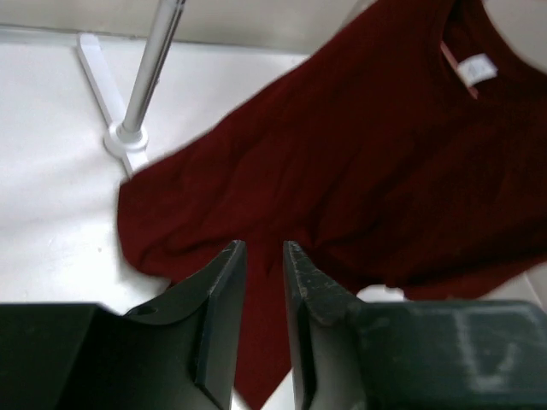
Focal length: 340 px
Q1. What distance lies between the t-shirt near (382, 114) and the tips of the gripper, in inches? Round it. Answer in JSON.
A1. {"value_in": 13}

